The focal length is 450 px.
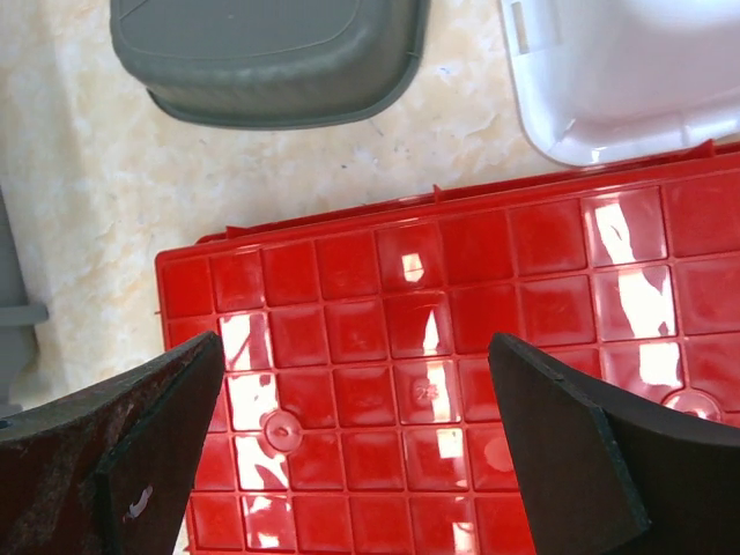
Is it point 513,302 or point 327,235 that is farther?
point 327,235

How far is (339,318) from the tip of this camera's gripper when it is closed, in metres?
0.131

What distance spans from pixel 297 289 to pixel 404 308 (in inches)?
2.70

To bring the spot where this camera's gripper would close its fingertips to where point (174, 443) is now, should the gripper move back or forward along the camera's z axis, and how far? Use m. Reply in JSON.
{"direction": "back", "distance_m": 0.039}

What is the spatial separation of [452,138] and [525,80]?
0.063m

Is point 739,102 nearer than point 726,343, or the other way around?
point 726,343

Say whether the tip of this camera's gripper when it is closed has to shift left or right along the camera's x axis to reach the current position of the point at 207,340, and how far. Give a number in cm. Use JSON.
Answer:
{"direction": "left", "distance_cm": 4.5}

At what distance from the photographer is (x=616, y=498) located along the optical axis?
0.076 metres

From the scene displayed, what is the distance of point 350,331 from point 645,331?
161 millimetres

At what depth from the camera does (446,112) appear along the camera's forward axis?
13.21 inches

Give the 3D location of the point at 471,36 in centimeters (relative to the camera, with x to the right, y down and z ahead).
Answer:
(7.4, -18.0, 33.0)

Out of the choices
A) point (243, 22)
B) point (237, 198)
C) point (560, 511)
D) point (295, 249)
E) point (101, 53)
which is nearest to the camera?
point (560, 511)

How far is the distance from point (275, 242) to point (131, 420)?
0.675 feet

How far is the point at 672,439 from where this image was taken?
63 mm

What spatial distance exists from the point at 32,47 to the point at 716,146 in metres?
0.588

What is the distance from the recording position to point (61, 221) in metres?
0.434

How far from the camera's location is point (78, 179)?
427 mm

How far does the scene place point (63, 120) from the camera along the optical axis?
1.414 feet

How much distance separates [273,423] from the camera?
293 millimetres

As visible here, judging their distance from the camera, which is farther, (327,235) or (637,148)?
(637,148)

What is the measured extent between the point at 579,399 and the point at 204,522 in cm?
30.5

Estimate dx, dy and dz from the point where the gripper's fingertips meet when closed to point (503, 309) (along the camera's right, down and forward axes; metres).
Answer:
(0.078, -0.005, 0.103)

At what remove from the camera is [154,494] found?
3.91 inches

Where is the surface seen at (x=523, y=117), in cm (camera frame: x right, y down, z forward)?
(10.8, -11.6, 31.8)

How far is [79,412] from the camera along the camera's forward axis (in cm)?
8.1

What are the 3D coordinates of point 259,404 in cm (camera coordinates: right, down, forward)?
(-7.2, 8.0, 29.5)

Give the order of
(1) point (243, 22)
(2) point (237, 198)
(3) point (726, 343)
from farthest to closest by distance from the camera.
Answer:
(2) point (237, 198) > (1) point (243, 22) > (3) point (726, 343)
